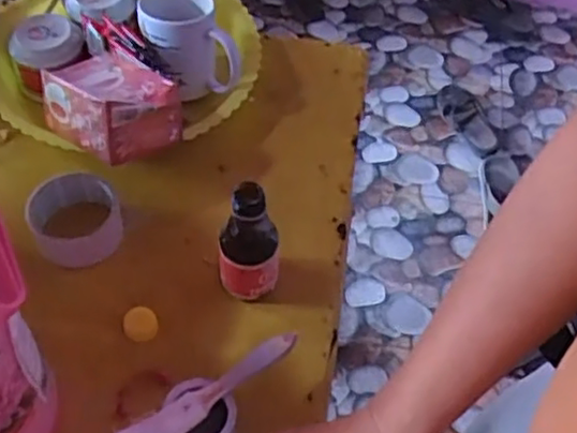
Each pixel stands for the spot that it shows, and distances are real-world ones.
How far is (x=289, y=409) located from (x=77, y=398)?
185mm

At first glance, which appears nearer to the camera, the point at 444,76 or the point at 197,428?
the point at 197,428

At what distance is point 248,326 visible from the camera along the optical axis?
0.654 meters

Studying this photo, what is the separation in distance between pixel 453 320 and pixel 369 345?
3.381 feet

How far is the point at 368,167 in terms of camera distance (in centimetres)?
172.3

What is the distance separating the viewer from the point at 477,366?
42.1 cm

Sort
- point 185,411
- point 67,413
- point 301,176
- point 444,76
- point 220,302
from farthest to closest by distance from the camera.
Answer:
point 444,76
point 301,176
point 220,302
point 67,413
point 185,411

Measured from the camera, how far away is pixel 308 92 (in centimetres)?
83.2

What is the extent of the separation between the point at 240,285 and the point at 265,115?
23.0 centimetres

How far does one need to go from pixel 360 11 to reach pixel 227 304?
1.571 meters

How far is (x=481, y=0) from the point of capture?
6.678 feet

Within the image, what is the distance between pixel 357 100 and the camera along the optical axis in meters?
0.838

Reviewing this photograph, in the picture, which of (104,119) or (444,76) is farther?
(444,76)

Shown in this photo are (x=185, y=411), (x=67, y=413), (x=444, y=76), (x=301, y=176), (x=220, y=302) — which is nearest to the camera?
(x=185, y=411)

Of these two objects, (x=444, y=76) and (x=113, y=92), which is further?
(x=444, y=76)

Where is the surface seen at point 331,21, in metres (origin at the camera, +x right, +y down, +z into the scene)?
(0.120, -0.539, 1.997)

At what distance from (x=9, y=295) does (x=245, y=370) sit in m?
0.219

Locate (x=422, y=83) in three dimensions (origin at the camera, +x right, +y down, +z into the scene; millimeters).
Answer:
(348, -348, 1881)

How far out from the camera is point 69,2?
82.5 centimetres

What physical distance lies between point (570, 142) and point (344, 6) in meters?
1.745

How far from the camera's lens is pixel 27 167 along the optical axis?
764 mm

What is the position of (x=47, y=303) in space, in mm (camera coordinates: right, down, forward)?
(-226, 82, 664)

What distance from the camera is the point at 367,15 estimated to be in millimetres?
2056
